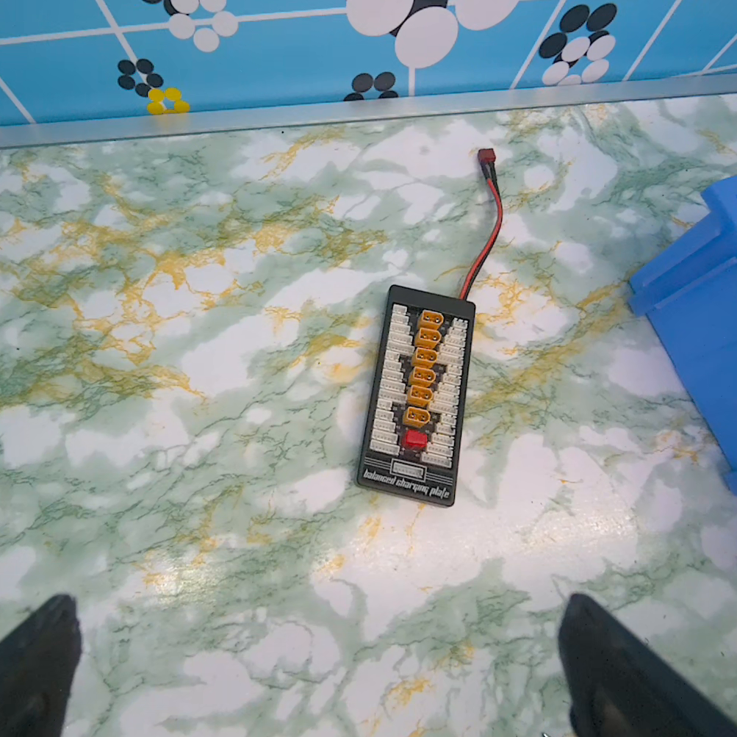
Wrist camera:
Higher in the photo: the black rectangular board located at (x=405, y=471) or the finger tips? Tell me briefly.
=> In the photo, the black rectangular board located at (x=405, y=471) appears higher than the finger tips.
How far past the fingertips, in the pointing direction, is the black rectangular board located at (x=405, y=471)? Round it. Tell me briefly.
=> About 20 cm, forward only.
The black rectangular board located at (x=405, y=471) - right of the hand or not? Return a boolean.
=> true
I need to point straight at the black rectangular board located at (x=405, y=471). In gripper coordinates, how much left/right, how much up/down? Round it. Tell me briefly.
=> Shift 7 cm right and 14 cm down.
